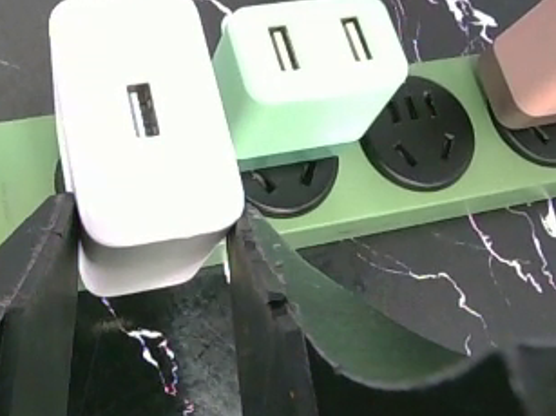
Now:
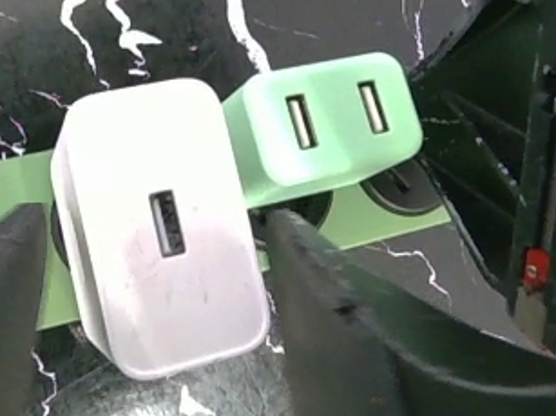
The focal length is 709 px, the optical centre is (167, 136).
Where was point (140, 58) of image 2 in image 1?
hidden
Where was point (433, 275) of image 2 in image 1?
[463, 298]
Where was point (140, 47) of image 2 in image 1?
hidden
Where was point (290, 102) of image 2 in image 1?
moved
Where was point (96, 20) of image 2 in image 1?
hidden
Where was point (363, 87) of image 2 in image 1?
moved
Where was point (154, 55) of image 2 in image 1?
hidden
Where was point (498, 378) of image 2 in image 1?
on the gripper
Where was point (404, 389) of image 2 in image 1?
on the gripper
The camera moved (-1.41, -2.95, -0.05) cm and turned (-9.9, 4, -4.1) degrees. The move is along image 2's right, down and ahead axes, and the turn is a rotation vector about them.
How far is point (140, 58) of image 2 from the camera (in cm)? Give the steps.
Same point in image 1: hidden, so can't triangulate
Depth by eye ≈ 23.0 cm
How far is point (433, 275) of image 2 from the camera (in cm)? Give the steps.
Same point in image 1: (463, 298)
Lens distortion: small
Corrected for the turn = (463, 298) rotated by (9.9, -4, 4.1) degrees = (392, 188)
Parallax in y = 188 − 275 = -87 px
Pixels from centre = 188 − 136 = 52 px
Depth = (focal length × move down − pixels from centre × move ahead) ÷ parallax = (709 × (-2.95) − 52 × (-0.05)) ÷ (-87) = (-2091.55 − (-2.6)) ÷ (-87) = -2088.95 ÷ (-87) = 24.0 cm
